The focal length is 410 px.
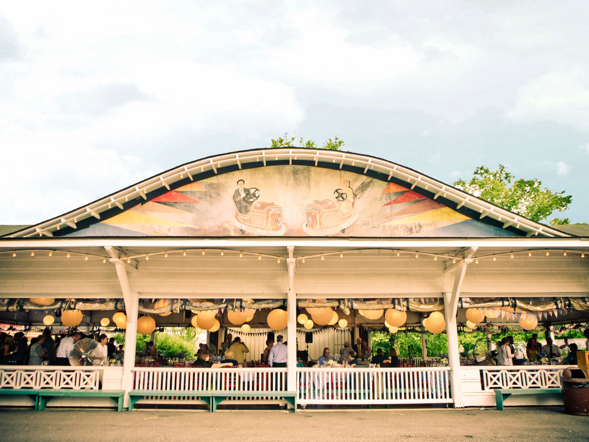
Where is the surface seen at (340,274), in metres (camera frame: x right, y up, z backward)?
(1.16, -1.36, -10.52)

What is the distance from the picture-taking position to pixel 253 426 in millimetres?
8065

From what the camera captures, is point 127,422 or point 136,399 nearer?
point 127,422

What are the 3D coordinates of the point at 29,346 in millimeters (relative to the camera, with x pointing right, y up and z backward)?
(-7640, -3623, -11896)

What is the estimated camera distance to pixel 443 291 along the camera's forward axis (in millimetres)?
10513

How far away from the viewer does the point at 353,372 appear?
9.93 meters

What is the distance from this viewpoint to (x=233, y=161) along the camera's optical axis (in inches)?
419

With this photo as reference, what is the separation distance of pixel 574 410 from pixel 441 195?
17.8 feet

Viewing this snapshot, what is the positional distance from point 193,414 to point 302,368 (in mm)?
2665

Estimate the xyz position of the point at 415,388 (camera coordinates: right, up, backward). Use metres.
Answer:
(2.88, -3.99, -9.91)

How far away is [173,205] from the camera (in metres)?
10.4

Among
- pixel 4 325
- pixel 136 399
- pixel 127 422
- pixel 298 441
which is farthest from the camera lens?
pixel 4 325

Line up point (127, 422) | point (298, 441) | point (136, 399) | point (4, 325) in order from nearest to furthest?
point (298, 441), point (127, 422), point (136, 399), point (4, 325)

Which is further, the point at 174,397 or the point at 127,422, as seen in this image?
the point at 174,397

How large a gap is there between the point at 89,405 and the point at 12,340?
3898mm

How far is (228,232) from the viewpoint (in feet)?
33.5

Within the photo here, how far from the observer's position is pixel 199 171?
34.7ft

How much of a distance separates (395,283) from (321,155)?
3781 millimetres

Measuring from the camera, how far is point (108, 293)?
10.5 metres

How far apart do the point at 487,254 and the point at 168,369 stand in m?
8.31

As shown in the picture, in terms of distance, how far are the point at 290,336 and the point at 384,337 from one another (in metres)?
26.7

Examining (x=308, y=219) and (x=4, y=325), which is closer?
(x=308, y=219)

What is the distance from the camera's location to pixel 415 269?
10.6 metres
